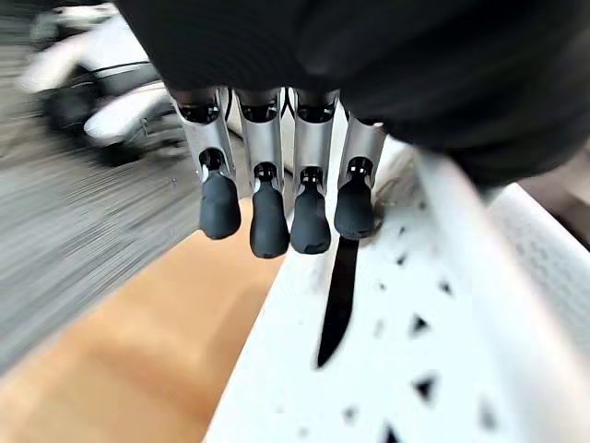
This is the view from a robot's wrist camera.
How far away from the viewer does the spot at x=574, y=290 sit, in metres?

About 0.118 m

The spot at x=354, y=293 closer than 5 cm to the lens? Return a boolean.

False

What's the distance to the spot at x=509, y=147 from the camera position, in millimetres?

About 69 mm

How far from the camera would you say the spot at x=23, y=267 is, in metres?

About 0.562 m

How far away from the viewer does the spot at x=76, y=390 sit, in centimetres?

About 16.2 cm

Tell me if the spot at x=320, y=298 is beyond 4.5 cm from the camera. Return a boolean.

True

